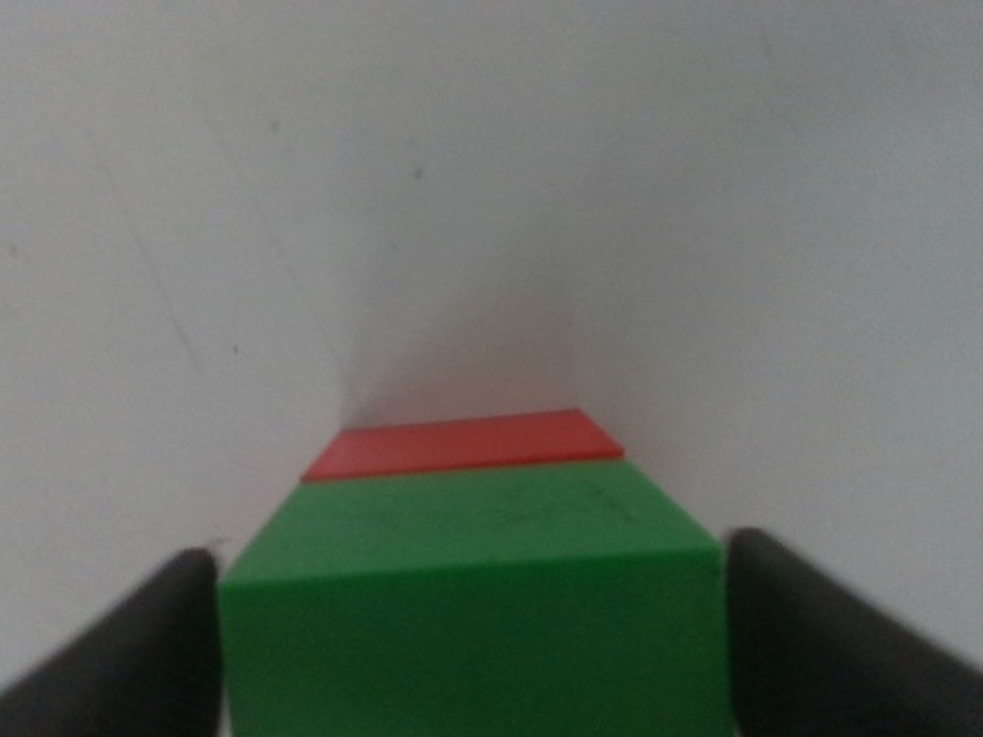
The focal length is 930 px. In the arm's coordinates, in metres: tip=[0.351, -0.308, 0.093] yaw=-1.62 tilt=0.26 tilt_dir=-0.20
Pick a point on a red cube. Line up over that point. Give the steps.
Red cube: at (461, 443)
Where the gripper would land: (474, 610)
Error right in the picture ~ 0.001 m
Error up in the picture ~ 0.012 m
Picture right, in the arm's axes = (cos(yaw), sin(yaw)) = (cos(-1.62), sin(-1.62)) = (-0.049, -0.999)
Picture up, in the arm's axes = (-sin(yaw), cos(yaw)) = (0.999, -0.049)
Move = error right * picture right + error up * picture up = 0.001 * (-0.049, -0.999) + 0.012 * (0.999, -0.049) = (0.012, -0.002) m
Target = tip + move = (0.351, -0.308) + (0.012, -0.002) = (0.363, -0.310) m
Length of the move = sqrt(0.012**2 + (-0.002)**2) = 0.012 m
Lined up before moving (within 0.02 m)? 0.012 < 0.02, so yes
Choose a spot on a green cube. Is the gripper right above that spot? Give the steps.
Green cube: at (476, 602)
Where the gripper would land: (474, 610)
Error right in the picture ~ 0.000 m
Error up in the picture ~ 0.008 m
Picture right, in the arm's axes = (cos(yaw), sin(yaw)) = (cos(-1.62), sin(-1.62)) = (-0.049, -0.999)
Picture up, in the arm's axes = (-sin(yaw), cos(yaw)) = (0.999, -0.049)
Move = error right * picture right + error up * picture up = 0.000 * (-0.049, -0.999) + 0.008 * (0.999, -0.049) = (0.008, 0.000) m
Target = tip + move = (0.351, -0.308) + (0.008, 0.000) = (0.359, -0.308) m
Length of the move = sqrt(0.008**2 + 0.000**2) = 0.008 m
Lined up (within 0.02 m)? 0.008 < 0.02, so yes
